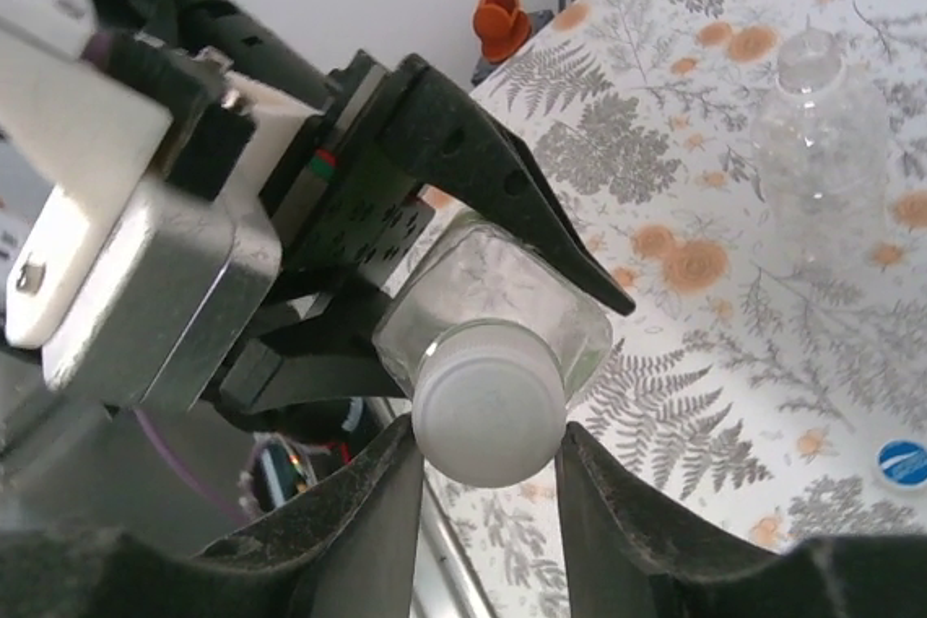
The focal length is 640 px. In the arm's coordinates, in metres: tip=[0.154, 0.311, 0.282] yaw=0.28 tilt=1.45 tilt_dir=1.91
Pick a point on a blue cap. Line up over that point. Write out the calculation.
Blue cap: pixel (905, 462)
Where the gripper would land: (490, 430)
Offset right in the picture ≈ 0.107 m
Offset up in the picture ≈ 0.064 m (measured in the arm's xy plane; from this camera angle, the point appears below the landing spot)
Picture right, in the arm's axes = (cos(yaw), sin(yaw)) = (cos(0.28), sin(0.28)) = (0.961, 0.276)
Picture up, in the arm's axes = (-sin(yaw), cos(yaw)) = (-0.276, 0.961)
Move = offset right * picture right + offset up * picture up = 0.107 * (0.961, 0.276) + 0.064 * (-0.276, 0.961) = (0.085, 0.091) m
Target = tip + move = (0.154, 0.311) + (0.085, 0.091) = (0.239, 0.402) m
Length of the move = sqrt(0.085^2 + 0.091^2) = 0.125 m
Lined up to begin with (within 0.02 m)? 0.125 >= 0.02, so no
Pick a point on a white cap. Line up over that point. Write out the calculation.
White cap: pixel (491, 402)
Where the gripper would land: (490, 430)
Offset right in the picture ≈ 0.008 m
Offset up in the picture ≈ 0.000 m
Picture right, in the arm's axes = (cos(yaw), sin(yaw)) = (cos(0.28), sin(0.28)) = (0.961, 0.276)
Picture up, in the arm's axes = (-sin(yaw), cos(yaw)) = (-0.276, 0.961)
Move = offset right * picture right + offset up * picture up = 0.008 * (0.961, 0.276) + 0.000 * (-0.276, 0.961) = (0.008, 0.002) m
Target = tip + move = (0.154, 0.311) + (0.008, 0.002) = (0.162, 0.313) m
Length of the move = sqrt(0.008^2 + 0.002^2) = 0.008 m
Lined up to begin with (within 0.02 m)? 0.008 < 0.02, so yes
